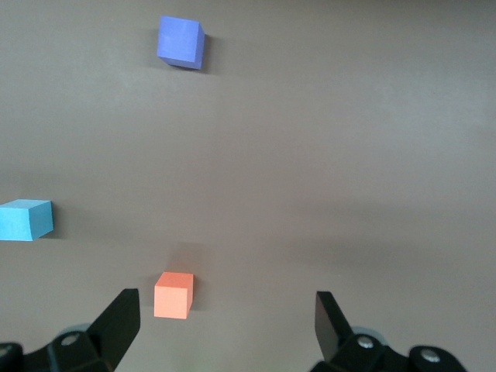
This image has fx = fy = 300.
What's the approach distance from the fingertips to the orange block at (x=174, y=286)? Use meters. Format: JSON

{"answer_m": 0.374}

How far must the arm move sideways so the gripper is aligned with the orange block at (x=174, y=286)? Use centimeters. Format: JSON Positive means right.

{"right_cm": -12.5}

